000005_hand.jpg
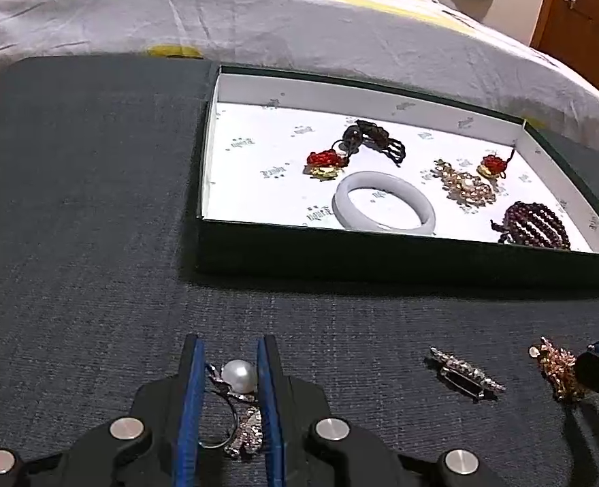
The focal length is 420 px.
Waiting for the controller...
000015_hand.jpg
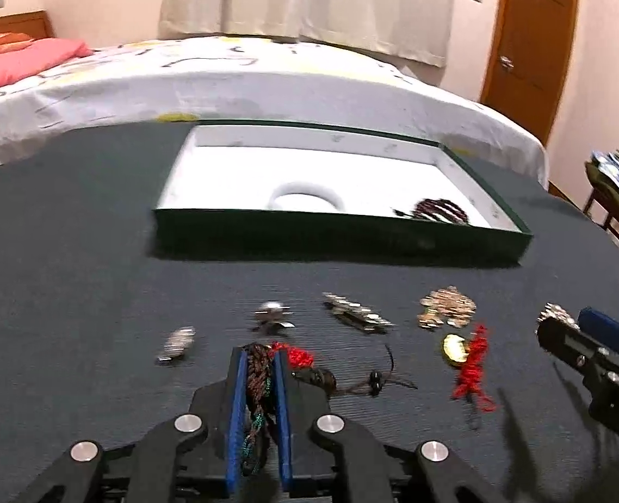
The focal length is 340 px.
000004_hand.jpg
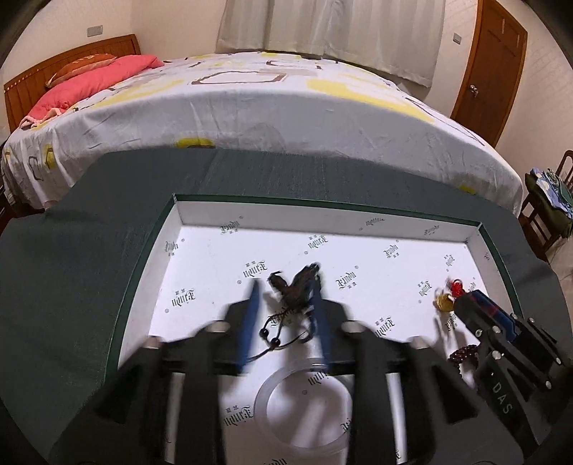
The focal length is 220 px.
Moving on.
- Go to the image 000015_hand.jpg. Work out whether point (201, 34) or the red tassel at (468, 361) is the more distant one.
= point (201, 34)
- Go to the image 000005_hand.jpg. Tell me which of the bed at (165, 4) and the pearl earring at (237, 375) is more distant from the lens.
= bed
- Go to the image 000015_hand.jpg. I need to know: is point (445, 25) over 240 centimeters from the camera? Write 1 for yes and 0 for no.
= 0
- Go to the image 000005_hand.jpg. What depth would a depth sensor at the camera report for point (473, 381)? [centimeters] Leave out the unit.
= 18
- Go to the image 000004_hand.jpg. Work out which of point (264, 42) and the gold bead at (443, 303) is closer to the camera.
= gold bead at (443, 303)
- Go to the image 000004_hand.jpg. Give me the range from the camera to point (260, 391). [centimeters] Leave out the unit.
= 11
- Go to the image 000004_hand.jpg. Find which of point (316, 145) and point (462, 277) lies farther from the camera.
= point (316, 145)
